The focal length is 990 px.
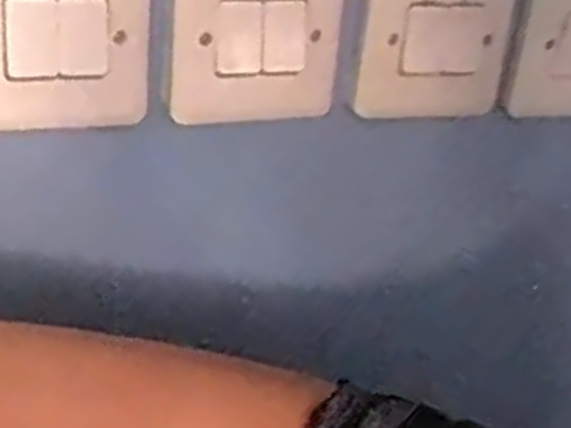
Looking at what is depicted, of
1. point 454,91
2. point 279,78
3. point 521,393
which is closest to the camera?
point 279,78

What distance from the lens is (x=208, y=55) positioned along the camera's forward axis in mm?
430

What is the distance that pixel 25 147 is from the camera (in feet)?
1.373

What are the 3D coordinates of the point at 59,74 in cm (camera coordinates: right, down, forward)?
(-9.3, -5.7, 40.5)

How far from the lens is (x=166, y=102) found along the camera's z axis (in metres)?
0.439

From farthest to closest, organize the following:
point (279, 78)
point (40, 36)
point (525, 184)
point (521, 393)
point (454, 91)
point (521, 393) → point (525, 184) → point (454, 91) → point (279, 78) → point (40, 36)

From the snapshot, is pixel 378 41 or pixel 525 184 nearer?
pixel 378 41

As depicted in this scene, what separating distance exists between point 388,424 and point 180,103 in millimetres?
165

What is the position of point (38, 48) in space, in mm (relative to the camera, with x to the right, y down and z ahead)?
(-100, -67, 398)

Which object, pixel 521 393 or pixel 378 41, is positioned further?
pixel 521 393

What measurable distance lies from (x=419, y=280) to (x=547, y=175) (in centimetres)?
9.8

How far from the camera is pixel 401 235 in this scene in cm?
57.0

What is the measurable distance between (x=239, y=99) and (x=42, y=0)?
0.098 metres

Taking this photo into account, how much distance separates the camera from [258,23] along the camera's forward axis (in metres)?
0.431

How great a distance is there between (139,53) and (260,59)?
0.175 feet

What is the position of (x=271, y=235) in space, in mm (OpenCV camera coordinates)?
(-8, 13, 570)

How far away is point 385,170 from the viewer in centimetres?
52.5

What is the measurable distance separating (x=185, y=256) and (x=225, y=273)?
1.03 inches

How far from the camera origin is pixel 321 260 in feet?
1.920

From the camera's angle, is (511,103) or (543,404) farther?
(543,404)

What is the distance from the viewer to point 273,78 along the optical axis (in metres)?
0.444

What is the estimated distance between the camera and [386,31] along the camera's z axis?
1.541 feet

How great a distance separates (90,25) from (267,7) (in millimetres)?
78
